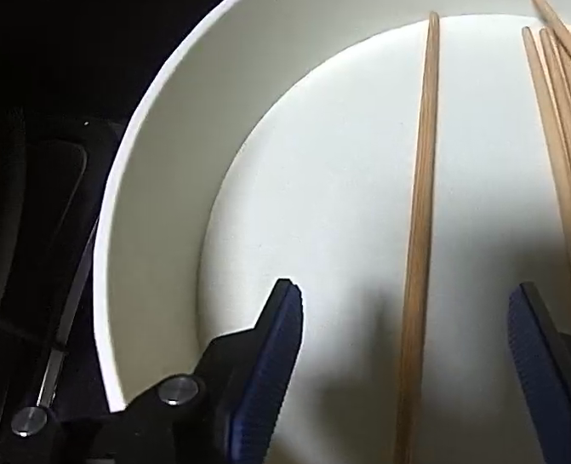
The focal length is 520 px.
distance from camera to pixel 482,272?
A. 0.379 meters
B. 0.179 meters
B.
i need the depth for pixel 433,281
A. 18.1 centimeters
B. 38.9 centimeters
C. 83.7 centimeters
A.
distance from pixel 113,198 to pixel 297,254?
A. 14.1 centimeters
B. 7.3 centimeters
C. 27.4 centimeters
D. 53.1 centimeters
B.
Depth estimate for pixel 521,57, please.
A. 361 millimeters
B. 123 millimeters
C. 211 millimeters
C.
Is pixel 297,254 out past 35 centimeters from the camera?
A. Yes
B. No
B.
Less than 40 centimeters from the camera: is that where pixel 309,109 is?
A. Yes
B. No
A.
